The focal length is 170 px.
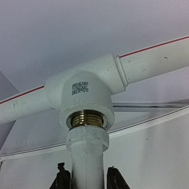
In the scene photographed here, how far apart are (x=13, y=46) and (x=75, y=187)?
0.621 meters

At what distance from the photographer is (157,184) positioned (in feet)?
1.255

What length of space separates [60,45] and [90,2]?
184 mm

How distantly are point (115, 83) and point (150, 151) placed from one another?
0.407 meters

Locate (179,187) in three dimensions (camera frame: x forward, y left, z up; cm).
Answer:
(35.4, -22.7, -24.5)

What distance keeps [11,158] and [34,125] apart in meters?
0.188

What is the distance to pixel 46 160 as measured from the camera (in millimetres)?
566

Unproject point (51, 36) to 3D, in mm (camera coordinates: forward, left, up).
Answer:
(484, 133, 179)

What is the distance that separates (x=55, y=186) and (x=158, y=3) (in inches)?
14.85

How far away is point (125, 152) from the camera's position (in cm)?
48.5

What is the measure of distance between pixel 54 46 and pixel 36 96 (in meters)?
0.412

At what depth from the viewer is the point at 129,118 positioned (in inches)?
22.24

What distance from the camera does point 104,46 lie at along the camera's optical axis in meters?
0.457

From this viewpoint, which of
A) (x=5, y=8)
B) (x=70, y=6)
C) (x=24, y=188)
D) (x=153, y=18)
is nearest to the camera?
(x=153, y=18)

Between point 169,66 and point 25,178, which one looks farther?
point 25,178

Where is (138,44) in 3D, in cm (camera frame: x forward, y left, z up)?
(41.3, -11.7, 13.2)

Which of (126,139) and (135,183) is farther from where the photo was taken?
(126,139)

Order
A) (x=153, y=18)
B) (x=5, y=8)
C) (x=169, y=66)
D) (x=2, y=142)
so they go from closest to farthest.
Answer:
(x=169, y=66) → (x=153, y=18) → (x=5, y=8) → (x=2, y=142)

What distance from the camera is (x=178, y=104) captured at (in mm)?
524

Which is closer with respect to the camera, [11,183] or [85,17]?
[85,17]

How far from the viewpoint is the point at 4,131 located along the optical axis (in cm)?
74.3

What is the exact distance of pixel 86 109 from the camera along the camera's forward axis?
107mm

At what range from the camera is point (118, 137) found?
0.527 meters
